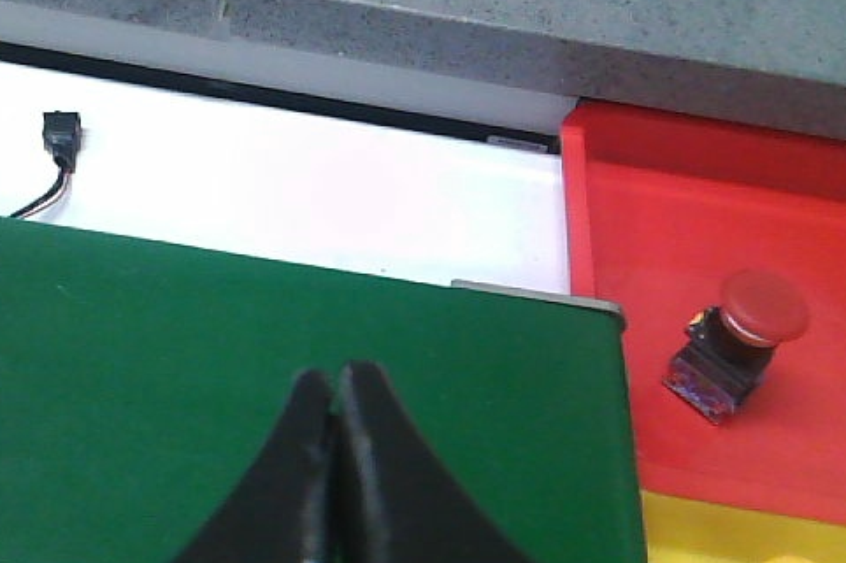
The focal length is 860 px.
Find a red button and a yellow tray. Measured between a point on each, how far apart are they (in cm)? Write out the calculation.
Red button: at (766, 311), depth ≈ 38.4 cm
Yellow tray: at (708, 548), depth ≈ 38.1 cm
Difference in the image plane ≈ 10.7 cm
Depth difference = 38.4 - 38.1 = 0.3 cm
Straight-line distance = sqrt(difference in the image plane^2 + depth difference^2) = sqrt(10.7^2 + 0.3^2) = 10.7 cm
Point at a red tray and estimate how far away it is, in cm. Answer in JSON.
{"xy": [680, 202], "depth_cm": 53.2}
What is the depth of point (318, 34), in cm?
50.2
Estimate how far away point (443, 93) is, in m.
0.54
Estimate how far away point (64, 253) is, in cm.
37.9
